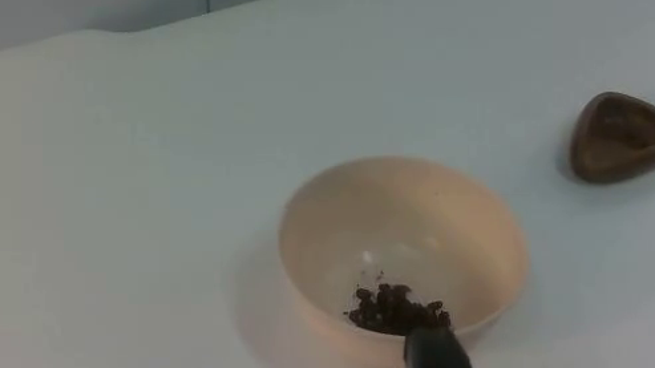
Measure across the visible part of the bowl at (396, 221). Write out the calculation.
Actual span ~ 14.1 cm
Edge pixels: (295, 290), (514, 219)
Span in pixels = sqrt((514 - 295)**2 + (290 - 219)**2) = 230 px
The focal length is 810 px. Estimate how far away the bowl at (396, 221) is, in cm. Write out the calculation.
Distance from the camera = focal length * actual span / span in pixels = 810 * 14.1 / 230 = 49.7 cm
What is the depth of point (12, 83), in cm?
71.3
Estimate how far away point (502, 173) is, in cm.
62.2
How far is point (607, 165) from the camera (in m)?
0.605
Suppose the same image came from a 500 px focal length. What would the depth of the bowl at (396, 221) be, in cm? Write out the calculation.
Distance from the camera = focal length * actual span / span in pixels = 500 * 14.1 / 230 = 30.7 cm
